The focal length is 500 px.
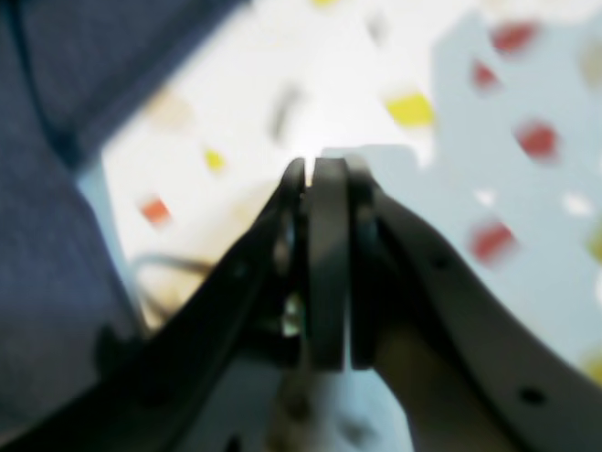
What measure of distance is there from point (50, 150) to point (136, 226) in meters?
0.031

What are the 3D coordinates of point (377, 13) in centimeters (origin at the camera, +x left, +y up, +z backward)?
(-1.8, 5.1, -11.6)

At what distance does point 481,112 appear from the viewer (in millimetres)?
113

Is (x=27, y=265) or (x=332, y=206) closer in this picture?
(x=332, y=206)

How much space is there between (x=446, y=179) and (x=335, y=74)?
0.036 meters

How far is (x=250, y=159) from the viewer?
12.4cm

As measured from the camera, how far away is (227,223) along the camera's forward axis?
0.126 metres

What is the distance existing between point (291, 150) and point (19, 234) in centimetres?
7.7

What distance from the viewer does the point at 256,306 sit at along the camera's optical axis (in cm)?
7.7

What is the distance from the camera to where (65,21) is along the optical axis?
135 mm

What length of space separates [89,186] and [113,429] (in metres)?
0.090

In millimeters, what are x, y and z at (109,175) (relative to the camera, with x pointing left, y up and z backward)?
(49, 13, -132)

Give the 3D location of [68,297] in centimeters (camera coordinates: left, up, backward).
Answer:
(6.1, -1.9, -13.8)

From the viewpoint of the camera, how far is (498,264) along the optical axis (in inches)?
4.46

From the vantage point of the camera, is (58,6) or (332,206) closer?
(332,206)

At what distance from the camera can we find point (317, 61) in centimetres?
12.0

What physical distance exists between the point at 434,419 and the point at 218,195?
0.245 ft

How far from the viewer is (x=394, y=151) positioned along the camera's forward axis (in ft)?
0.383

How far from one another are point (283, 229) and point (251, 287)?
0.65 inches

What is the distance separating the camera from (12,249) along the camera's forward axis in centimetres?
14.0
